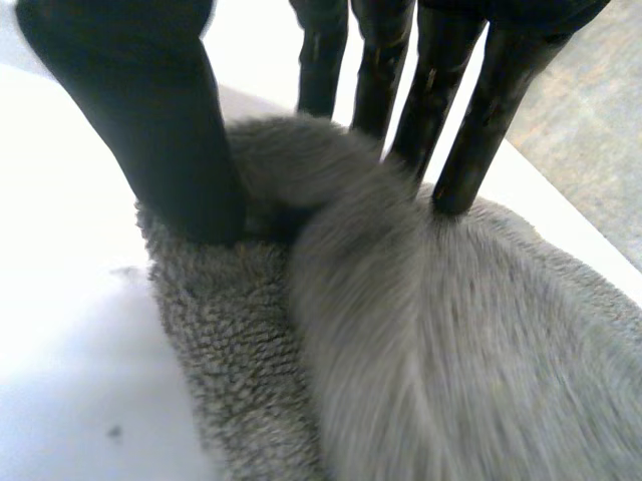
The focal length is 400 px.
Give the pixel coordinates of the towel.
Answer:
(451, 351)

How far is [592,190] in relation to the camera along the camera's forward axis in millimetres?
650

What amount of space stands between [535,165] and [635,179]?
0.168m

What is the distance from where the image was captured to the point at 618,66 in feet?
2.145

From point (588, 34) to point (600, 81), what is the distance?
4.07 inches

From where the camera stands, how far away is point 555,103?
73.4cm

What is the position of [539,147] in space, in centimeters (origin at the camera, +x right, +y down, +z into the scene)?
(42.0, -17.0, 74.3)

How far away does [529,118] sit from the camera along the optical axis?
774mm

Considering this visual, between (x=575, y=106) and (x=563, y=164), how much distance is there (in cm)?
10.7

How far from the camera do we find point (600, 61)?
679mm

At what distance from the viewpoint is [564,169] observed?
0.697 metres

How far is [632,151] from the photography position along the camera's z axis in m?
0.612

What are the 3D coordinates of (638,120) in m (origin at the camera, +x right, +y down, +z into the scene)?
(0.503, -0.183, 0.613)

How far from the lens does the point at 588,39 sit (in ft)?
2.313
